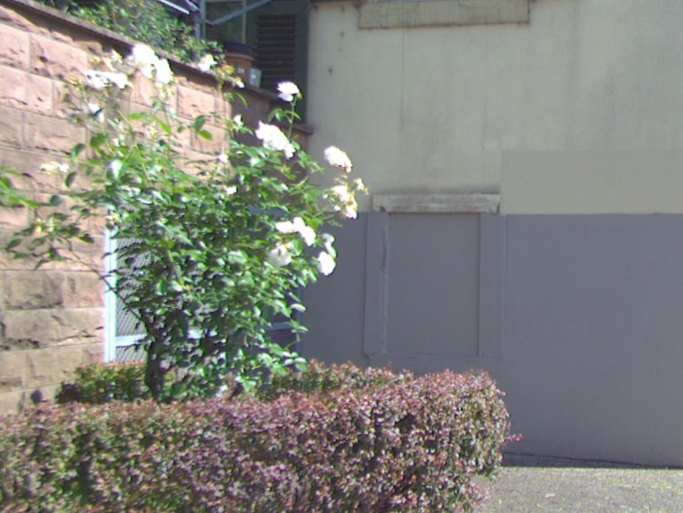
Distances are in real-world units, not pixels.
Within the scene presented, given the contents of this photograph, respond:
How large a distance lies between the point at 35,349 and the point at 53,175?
85 centimetres

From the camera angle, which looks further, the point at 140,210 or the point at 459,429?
the point at 459,429

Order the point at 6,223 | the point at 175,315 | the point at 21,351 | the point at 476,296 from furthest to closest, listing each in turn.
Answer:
the point at 476,296
the point at 21,351
the point at 6,223
the point at 175,315

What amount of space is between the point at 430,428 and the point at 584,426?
3.80ft

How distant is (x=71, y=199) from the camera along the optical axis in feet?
14.1

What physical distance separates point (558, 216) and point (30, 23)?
343 centimetres

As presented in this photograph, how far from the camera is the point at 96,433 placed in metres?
4.80

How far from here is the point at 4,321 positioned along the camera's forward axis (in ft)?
14.7

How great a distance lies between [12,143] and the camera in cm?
455

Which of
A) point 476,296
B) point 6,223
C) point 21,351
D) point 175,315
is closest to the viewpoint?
point 175,315

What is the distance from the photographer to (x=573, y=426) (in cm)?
615

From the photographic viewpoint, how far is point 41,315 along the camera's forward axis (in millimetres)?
4694

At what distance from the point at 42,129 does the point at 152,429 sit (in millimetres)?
1447

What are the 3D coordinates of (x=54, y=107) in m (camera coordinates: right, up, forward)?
(-1.34, 0.69, 4.82)

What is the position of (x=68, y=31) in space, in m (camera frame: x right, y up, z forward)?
(-1.30, 1.07, 4.91)

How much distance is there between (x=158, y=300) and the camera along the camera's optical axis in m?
3.50

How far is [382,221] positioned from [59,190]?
114 inches

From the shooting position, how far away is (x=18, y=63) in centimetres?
461

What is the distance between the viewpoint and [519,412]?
634cm

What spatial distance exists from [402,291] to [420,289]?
134 mm

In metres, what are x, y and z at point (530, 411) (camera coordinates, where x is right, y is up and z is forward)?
(1.36, -1.08, 6.30)

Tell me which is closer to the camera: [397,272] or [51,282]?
[51,282]

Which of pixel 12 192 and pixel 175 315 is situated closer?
pixel 175 315
